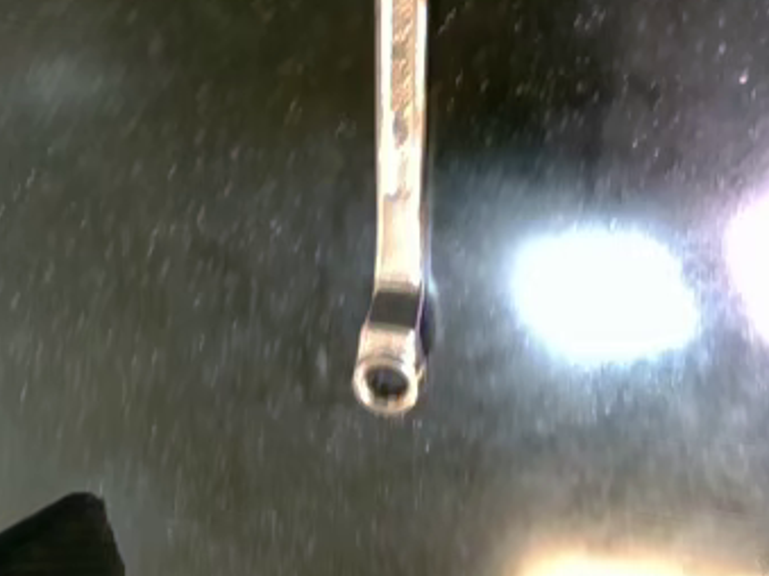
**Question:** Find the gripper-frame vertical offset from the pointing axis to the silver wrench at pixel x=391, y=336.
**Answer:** Down 0.025 metres

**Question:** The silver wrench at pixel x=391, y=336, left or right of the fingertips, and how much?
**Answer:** Left 0.021 metres

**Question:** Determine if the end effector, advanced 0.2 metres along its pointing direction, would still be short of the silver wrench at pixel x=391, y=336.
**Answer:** Nope

